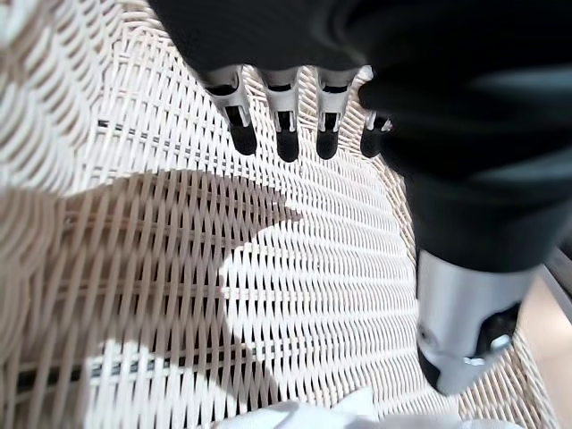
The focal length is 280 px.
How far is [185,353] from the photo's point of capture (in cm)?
12.7

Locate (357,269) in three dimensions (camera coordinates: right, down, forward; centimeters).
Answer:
(5.4, 3.3, 23.5)

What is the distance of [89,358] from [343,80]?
143 millimetres

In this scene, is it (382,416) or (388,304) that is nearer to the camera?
(382,416)

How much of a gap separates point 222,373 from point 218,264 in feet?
0.179

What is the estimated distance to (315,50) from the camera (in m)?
0.068

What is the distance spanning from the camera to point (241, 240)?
173 millimetres

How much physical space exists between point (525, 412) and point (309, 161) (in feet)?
0.896

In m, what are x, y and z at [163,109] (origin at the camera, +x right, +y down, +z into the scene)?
(-0.081, -0.076, 0.175)

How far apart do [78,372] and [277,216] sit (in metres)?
0.135

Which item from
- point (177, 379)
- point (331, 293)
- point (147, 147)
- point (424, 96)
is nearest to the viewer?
point (424, 96)

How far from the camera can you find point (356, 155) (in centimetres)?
32.3

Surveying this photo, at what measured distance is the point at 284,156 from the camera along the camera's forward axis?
0.519ft

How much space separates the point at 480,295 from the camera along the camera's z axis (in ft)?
0.204

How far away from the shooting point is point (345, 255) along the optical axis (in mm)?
234

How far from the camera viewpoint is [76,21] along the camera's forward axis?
123mm

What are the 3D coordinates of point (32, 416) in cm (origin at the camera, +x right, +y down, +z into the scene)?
(-8.6, 6.1, 9.1)

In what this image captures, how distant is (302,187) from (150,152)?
0.385 ft

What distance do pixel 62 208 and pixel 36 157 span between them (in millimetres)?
25

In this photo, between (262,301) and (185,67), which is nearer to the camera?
(262,301)

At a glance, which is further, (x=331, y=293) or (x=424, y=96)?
(x=331, y=293)

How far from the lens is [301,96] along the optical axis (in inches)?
10.13

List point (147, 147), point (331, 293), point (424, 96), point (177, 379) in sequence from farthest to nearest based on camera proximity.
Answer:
point (331, 293), point (147, 147), point (177, 379), point (424, 96)
